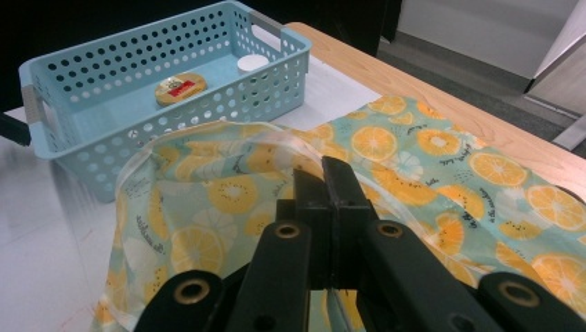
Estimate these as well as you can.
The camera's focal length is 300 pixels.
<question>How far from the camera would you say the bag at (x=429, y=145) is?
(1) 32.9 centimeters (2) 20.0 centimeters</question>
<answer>1</answer>
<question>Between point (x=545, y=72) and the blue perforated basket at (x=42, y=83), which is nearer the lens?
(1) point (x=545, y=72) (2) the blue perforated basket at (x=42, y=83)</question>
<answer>2</answer>
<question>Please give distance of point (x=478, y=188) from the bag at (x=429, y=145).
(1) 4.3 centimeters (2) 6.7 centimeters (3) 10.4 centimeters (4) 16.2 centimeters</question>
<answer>2</answer>
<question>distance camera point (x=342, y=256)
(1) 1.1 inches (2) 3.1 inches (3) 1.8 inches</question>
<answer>2</answer>
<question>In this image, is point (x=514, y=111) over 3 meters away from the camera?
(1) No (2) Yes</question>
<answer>1</answer>
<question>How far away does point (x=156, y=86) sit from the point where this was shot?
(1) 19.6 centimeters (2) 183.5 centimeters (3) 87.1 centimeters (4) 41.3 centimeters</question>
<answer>4</answer>
